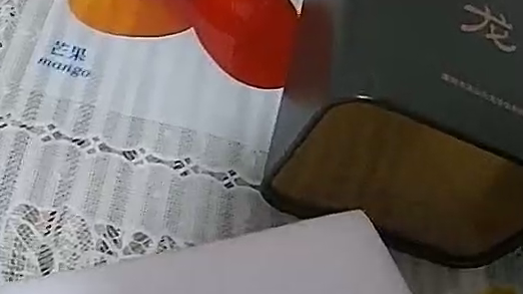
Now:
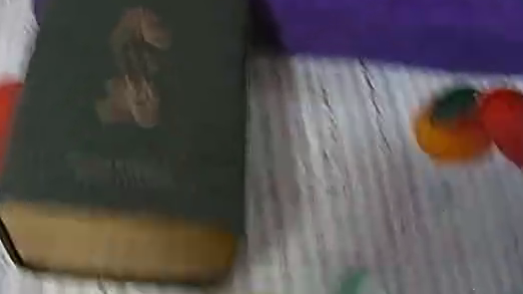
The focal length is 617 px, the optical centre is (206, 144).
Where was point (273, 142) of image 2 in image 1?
hidden
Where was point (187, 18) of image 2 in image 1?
out of view
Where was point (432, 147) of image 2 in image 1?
out of view
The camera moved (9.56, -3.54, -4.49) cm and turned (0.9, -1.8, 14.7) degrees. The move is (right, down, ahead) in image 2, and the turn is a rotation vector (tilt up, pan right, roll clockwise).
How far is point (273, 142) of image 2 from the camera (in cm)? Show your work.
Match in image 1: hidden, so can't triangulate
Depth by eye ≈ 26.9 cm
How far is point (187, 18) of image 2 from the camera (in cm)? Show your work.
Match in image 1: out of view, so can't triangulate
Depth by eye ≈ 21.9 cm
